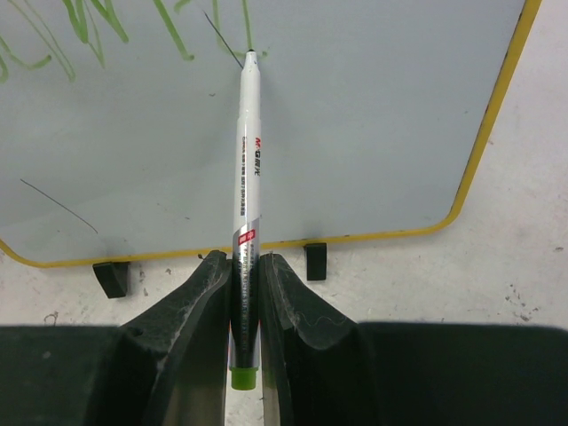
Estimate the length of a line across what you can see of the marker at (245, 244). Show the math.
True size ≈ 12.5 cm
Endpoints: (244, 390), (247, 52)
Apparent size = √((247 - 244)² + (390 - 52)²) = 338 px
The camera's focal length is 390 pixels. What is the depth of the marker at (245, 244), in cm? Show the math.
Depth = focal length × true size / apparent size = 390 × 12.5 / 338 = 14.4 cm
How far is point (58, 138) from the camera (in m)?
0.191
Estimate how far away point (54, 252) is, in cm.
25.9
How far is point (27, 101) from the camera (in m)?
0.175
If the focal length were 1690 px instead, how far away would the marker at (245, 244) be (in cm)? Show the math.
Depth = focal length × true size / apparent size = 1690 × 12.5 / 338 = 62.5 cm
